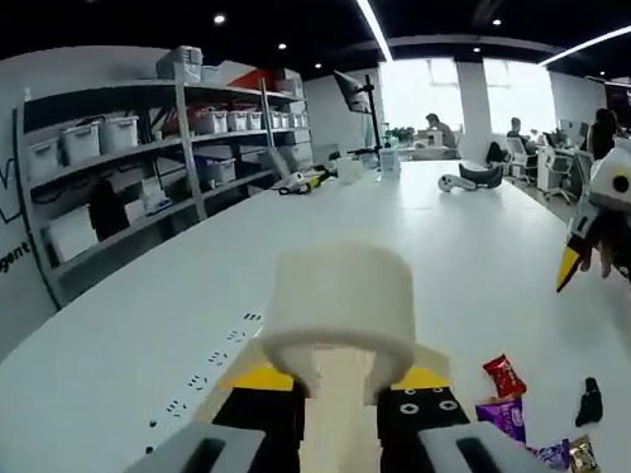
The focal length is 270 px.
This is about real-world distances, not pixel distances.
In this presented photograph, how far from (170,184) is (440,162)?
2.427m

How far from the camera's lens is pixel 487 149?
441.5 cm

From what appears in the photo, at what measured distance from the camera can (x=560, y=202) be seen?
2550 mm

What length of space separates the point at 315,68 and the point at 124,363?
18.948 ft

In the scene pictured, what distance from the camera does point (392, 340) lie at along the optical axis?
0.064 meters

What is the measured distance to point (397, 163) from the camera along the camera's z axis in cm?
116.7

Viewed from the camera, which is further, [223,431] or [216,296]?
[216,296]

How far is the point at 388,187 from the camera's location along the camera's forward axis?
0.990 m

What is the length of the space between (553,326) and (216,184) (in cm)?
283.5

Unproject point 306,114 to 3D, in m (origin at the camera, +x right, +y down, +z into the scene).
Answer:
(-0.196, -2.225, 4.531)

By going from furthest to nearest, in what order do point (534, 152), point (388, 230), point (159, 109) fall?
point (534, 152) > point (159, 109) > point (388, 230)

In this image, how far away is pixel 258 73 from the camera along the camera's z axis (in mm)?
3746

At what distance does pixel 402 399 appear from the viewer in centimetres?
7.2

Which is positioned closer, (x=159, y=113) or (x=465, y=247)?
(x=465, y=247)

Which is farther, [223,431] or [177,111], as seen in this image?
[177,111]

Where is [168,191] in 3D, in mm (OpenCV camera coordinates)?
(-1478, -456, 2371)

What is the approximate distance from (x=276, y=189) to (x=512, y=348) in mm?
1194

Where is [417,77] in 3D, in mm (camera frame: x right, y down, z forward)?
(2012, -3292, 4493)

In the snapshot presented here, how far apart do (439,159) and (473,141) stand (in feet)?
8.023

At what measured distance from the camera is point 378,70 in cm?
473.1

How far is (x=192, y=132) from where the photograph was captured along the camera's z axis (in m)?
2.265

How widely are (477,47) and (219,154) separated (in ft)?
16.395

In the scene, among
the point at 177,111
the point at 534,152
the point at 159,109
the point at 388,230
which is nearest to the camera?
the point at 388,230
